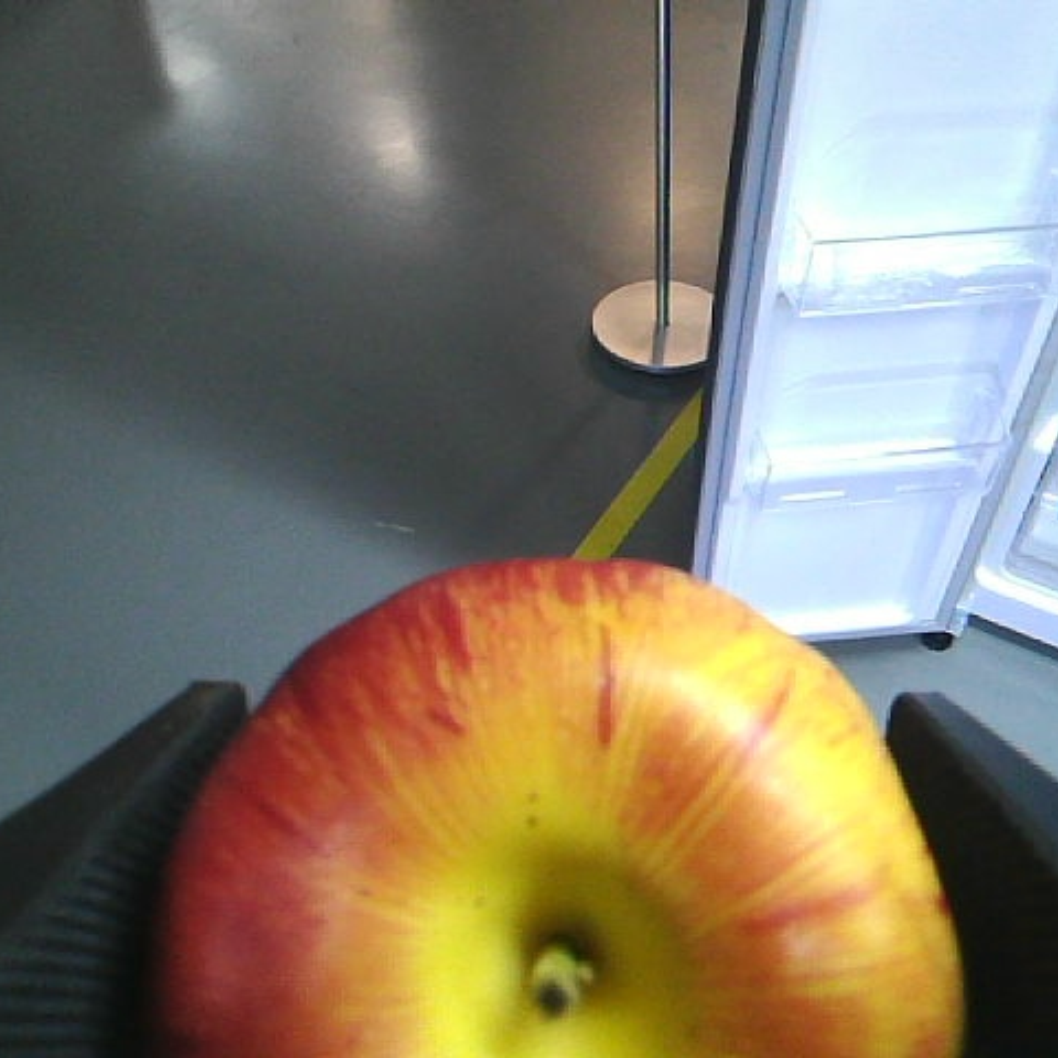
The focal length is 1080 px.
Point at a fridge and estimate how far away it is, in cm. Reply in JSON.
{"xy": [995, 386], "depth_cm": 119.5}
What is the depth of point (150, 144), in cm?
267.8
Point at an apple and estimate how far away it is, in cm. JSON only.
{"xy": [558, 810], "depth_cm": 8.9}
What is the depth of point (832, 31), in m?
0.89
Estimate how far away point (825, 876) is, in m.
0.09
